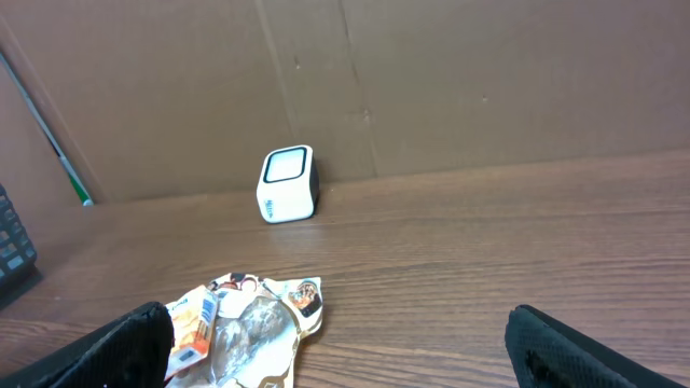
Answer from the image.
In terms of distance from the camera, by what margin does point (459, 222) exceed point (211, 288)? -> Approx. 0.064m
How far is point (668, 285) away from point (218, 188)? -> Approx. 0.749m
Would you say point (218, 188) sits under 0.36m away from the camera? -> No
